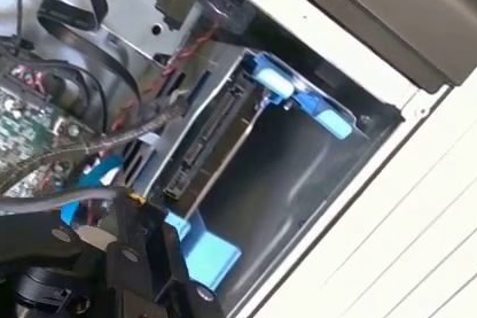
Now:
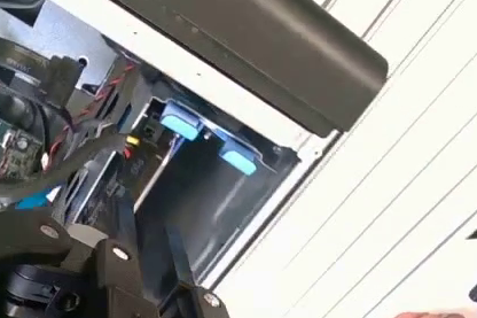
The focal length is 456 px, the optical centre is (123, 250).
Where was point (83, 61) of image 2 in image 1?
[156, 29]
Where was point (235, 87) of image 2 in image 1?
[342, 34]
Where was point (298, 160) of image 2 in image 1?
[401, 119]
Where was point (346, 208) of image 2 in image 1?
[402, 210]
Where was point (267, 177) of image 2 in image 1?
[357, 147]
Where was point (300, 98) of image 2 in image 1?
[411, 47]
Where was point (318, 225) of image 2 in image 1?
[371, 228]
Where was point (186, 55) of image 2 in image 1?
out of view
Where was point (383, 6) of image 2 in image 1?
out of view
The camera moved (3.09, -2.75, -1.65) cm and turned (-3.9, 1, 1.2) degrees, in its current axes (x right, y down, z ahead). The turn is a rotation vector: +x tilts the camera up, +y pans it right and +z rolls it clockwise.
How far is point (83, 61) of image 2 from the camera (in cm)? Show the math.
Match in image 1: (156, 29)
Lens distortion: small
Corrected for the turn = (156, 29) rotated by (3.9, -1, -1.2) degrees = (144, -11)
Parallax in y = -11 - 61 = -72 px
Pixels from centre = -11 - 250 = -261 px
Depth = (focal length · move down - pixels from centre · move ahead) / parallax = (456 · (-2.75) - (-261) · (-1.65)) / (-72) = (-1254 - 430.65) / (-72) = -1684.65 / (-72) = 23.4 cm
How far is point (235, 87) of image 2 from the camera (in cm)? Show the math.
Match in image 1: (342, 34)
Lens distortion: small
Corrected for the turn = (342, 34) rotated by (3.9, -1, -1.2) degrees = (335, -8)
Parallax in x = 335 - 235 = 100 px
Pixels from centre = 335 - 123 = 212 px
Depth = (focal length · move right - pixels from centre · move ahead) / parallax = (456 · 3.09 - 212 · (-1.65)) / 100 = (1409.04 - (-349.8)) / 100 = 1758.84 / 100 = 17.6 cm
